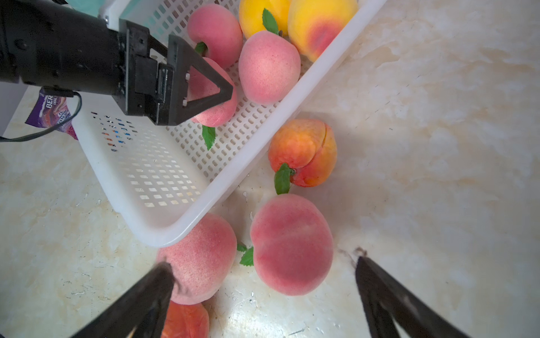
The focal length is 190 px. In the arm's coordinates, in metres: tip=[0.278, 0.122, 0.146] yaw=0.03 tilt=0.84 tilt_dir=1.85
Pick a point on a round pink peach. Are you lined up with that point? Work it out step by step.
Round pink peach: pixel (292, 246)
Where the gripper would land if lowered straight down: (287, 258)
Offset right in the picture ≈ 0.005 m
Offset up in the picture ≈ 0.009 m
Picture right, in the arm's axes = (cos(yaw), sin(yaw)) = (cos(0.03), sin(0.03)) = (1.000, 0.030)
Picture up, in the arm's axes = (-sin(yaw), cos(yaw)) = (-0.030, 1.000)
Move = offset right * picture right + offset up * picture up = 0.005 * (1.000, 0.030) + 0.009 * (-0.030, 1.000) = (0.005, 0.009) m
Target = tip + move = (0.278, 0.122) + (0.005, 0.009) = (0.283, 0.131) m
Distance to move = sqrt(0.005^2 + 0.009^2) = 0.010 m
Lined up (within 0.02 m)? 0.010 < 0.02, so yes
